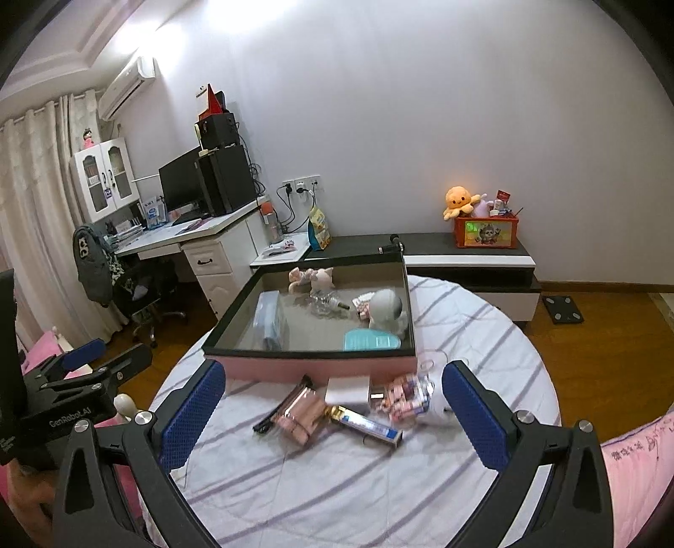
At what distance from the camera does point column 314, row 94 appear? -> 112.4 cm
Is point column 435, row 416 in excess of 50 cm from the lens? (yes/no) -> no
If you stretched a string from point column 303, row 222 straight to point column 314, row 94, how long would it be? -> 78.9 cm
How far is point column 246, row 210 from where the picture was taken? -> 134.9 cm
